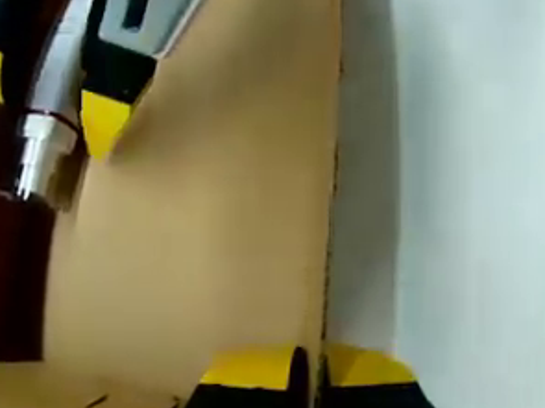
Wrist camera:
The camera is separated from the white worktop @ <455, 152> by 16.5 cm.
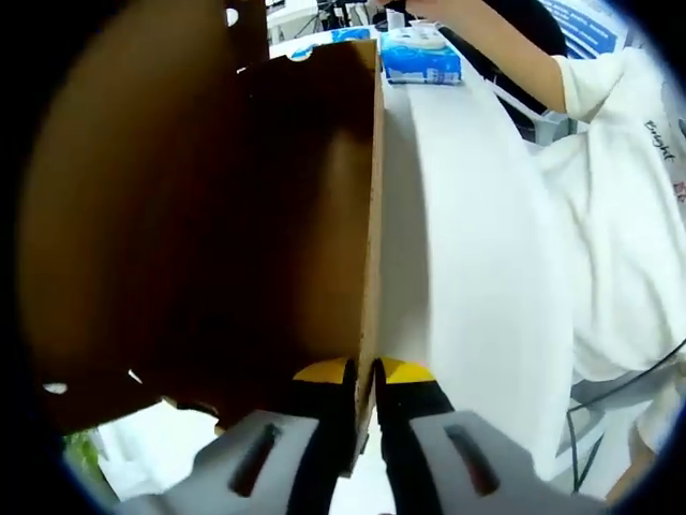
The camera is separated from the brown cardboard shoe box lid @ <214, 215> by 16.8 cm.
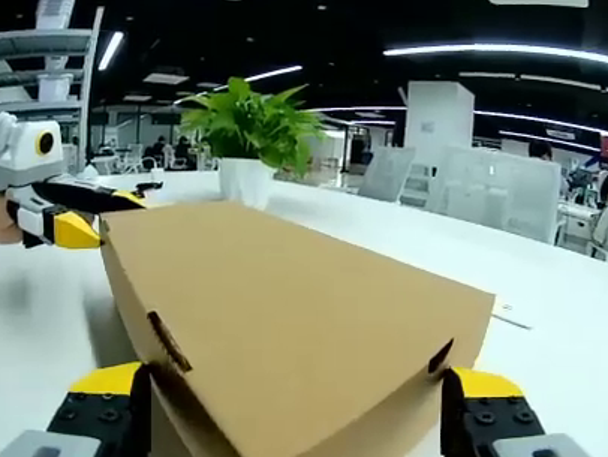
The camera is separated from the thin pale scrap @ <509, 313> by 32.7 cm.
